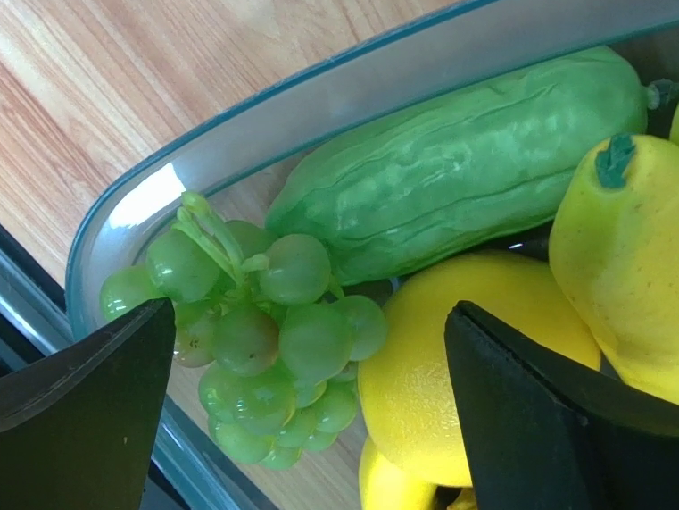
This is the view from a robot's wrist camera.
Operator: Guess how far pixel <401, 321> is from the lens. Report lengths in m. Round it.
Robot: Approximately 0.17 meters
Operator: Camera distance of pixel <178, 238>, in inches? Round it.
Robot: Approximately 6 inches
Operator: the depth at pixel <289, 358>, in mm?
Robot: Approximately 147 millimeters
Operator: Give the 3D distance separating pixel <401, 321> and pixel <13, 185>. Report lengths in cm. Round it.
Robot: Approximately 18 centimeters
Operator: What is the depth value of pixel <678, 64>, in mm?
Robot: Approximately 163 millimeters
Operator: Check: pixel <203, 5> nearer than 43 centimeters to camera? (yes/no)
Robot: Yes
